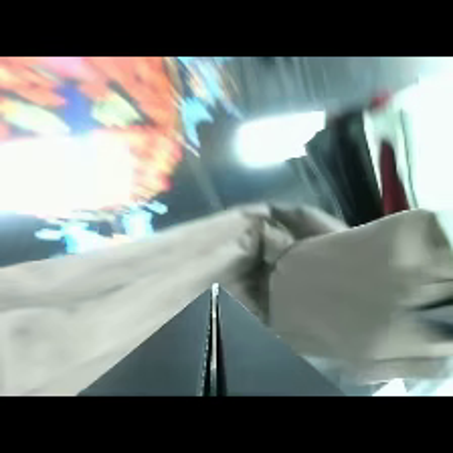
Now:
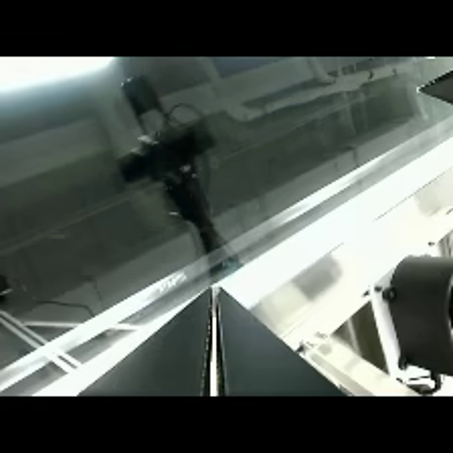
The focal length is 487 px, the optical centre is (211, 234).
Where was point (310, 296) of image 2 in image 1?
out of view
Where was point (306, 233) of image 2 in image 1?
out of view
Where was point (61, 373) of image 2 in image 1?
out of view
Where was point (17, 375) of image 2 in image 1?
out of view
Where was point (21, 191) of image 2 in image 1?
out of view
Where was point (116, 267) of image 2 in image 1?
out of view
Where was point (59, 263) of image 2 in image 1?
out of view
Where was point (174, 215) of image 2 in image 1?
out of view
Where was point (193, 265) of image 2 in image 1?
out of view
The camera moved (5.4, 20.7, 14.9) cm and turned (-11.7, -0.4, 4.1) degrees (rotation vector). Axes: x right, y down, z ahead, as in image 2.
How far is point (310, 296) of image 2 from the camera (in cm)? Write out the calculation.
Same point in image 1: out of view, so can't triangulate
Estimated depth ≈ 51.0 cm
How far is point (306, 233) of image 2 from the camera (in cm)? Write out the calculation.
Same point in image 1: out of view, so can't triangulate
Estimated depth ≈ 50.2 cm
